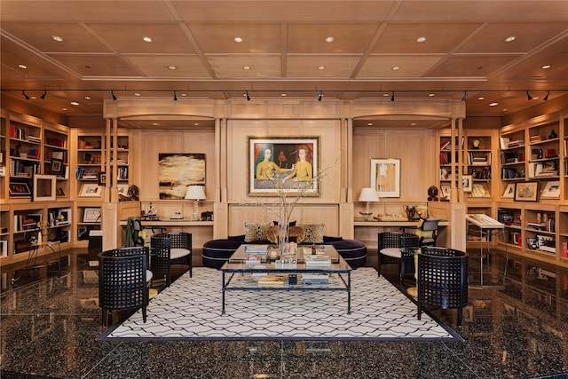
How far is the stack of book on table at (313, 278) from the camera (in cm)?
422.3
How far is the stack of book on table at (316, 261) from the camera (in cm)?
415.6
